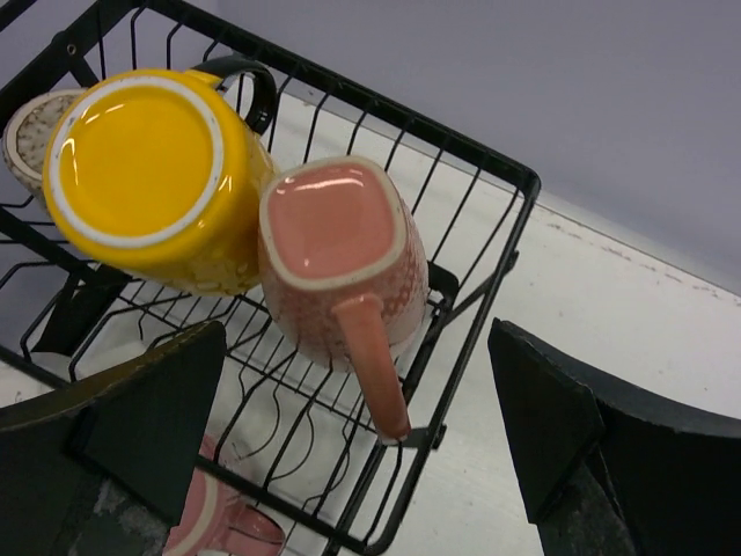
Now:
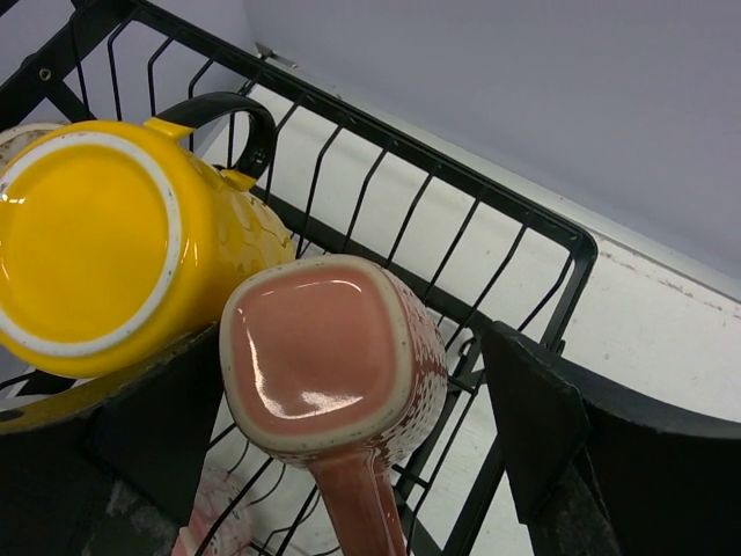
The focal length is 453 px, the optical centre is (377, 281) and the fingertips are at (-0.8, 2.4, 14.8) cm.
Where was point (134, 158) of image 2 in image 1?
[182, 95]
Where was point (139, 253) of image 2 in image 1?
[187, 167]
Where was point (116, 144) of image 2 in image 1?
[167, 84]
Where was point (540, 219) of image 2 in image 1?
[494, 161]
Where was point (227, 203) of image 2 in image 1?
[251, 136]
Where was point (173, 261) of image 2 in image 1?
[217, 171]
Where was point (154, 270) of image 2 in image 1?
[202, 179]
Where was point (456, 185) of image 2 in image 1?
[424, 139]
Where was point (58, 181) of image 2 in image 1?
[117, 115]
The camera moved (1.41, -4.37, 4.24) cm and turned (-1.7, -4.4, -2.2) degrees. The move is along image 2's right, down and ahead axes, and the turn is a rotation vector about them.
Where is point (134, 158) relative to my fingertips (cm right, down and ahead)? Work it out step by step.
In image 1: (182, 95)
Lens distortion: small
With the camera's turn undone = (182, 95) rotated by (1.7, 4.4, 2.2) degrees = (227, 78)
Parallax in x = 227 − 134 = 93 px
Pixels from centre = 227 − 377 = -150 px
Depth = (focal length × move right − pixels from centre × move ahead) ÷ parallax = (453 × 1.41 − (-150) × 4.24) ÷ 93 = (638.73 − (-636)) ÷ 93 = 1274.73 ÷ 93 = 13.7 cm
Right of the camera = (x − centre x) × depth ÷ focal length = (134 − 377) × 13.7 ÷ 453 = -7.3 cm
Down from the camera = (y − centre y) × depth ÷ focal length = (158 − 281) × 13.7 ÷ 453 = -3.7 cm
From the fingertips = (right, down, depth) − fingertips = (-7.3, -3.7, 13.7) − (-0.8, 2.4, 14.8) = (-6.5, -6.1, -1.1) cm
Between the fingers? no
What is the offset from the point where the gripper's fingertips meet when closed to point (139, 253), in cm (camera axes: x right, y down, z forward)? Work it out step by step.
In image 1: (187, 167)
Lens distortion: small
With the camera's turn undone = (187, 167) rotated by (1.7, 4.4, 2.2) degrees = (230, 150)
Parallax in y = 150 − 253 = -103 px
Pixels from centre = 150 − 281 = -131 px
Depth = (focal length × move down − pixels from centre × move ahead) ÷ parallax = (453 × (-4.37) − (-131) × 4.24) ÷ (-103) = (-1979.61 − (-555.44)) ÷ (-103) = -1424.17 ÷ (-103) = 13.8 cm
Right of the camera = (x − centre x) × depth ÷ focal length = (139 − 377) × 13.8 ÷ 453 = -7.3 cm
Down from the camera = (y − centre y) × depth ÷ focal length = (253 − 281) × 13.8 ÷ 453 = -0.9 cm
From the fingertips = (right, down, depth) − fingertips = (-7.3, -0.9, 13.8) − (-0.8, 2.4, 14.8) = (-6.5, -3.3, -1.0) cm
Between the fingers? no
